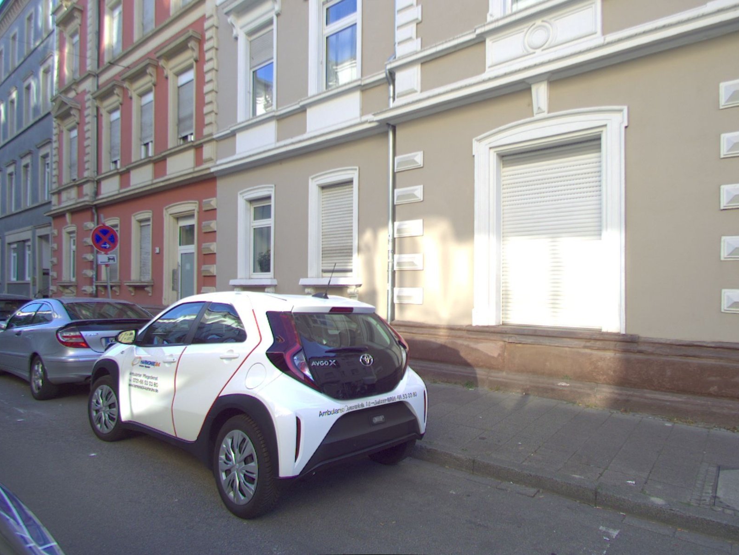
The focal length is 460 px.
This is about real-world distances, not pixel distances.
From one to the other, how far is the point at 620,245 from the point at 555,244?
906 mm

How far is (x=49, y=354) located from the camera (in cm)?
622

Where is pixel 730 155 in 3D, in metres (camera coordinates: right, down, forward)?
(3.82, -1.26, 4.81)

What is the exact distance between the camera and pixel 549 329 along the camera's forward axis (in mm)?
6149

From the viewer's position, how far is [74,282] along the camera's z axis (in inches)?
669

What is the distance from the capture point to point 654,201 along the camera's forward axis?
5.24m

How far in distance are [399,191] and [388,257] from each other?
3.76 ft

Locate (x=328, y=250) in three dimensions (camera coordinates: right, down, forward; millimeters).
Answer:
(-812, -523, 9127)

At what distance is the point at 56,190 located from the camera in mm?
17805

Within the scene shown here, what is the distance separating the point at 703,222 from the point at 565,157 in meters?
1.86

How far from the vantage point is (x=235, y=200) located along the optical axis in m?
10.9

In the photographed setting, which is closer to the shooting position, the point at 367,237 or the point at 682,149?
the point at 682,149

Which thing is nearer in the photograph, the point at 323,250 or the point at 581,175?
the point at 581,175

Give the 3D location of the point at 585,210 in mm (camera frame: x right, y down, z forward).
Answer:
(2826, -853, 5980)

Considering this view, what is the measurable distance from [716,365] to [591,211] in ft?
7.28

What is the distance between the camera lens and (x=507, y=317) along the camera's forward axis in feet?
21.8

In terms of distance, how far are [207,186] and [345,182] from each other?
4.63 metres

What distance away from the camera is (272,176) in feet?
32.8

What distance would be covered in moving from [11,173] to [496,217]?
1002 inches

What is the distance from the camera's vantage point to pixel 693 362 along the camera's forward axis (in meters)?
4.87

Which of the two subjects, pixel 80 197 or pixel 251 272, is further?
pixel 80 197

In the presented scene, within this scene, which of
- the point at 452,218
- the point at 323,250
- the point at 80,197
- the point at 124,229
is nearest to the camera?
the point at 452,218

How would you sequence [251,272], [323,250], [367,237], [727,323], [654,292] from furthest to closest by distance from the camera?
[251,272] → [323,250] → [367,237] → [654,292] → [727,323]
